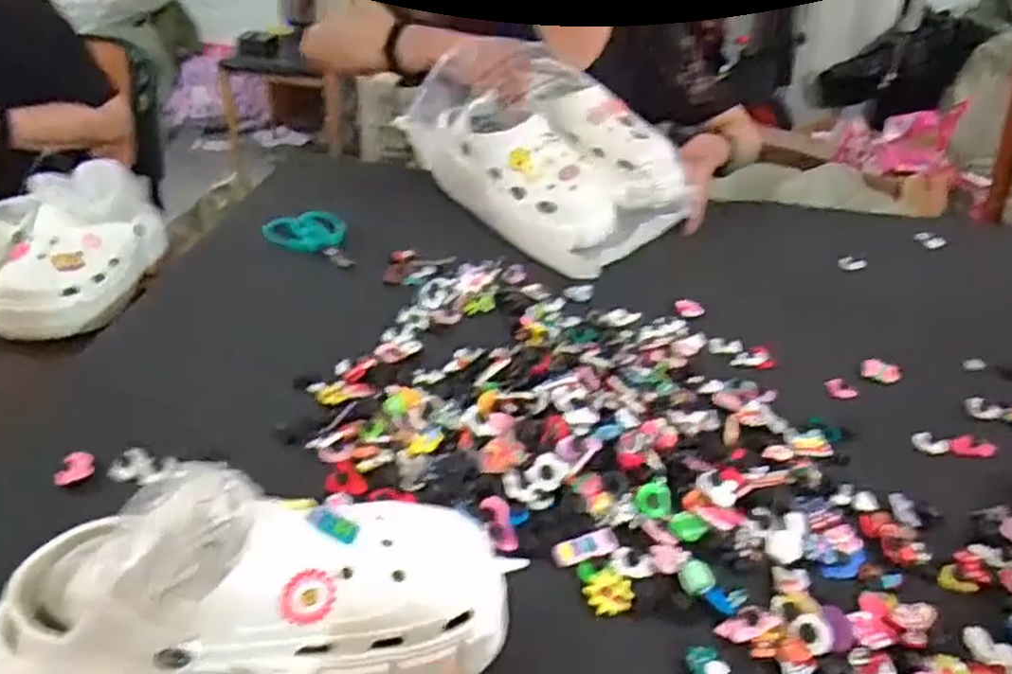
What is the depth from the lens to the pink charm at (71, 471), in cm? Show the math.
Edges: (55, 472), (94, 472)
Actual span parallel to the image plane ≈ 2.8 cm
Span in the image = 94 − 55 = 39 px
Focal length ≈ 750 px
Distance = focal length × actual span ÷ span in the image = 750 × 2.8 ÷ 39 = 53.8 cm
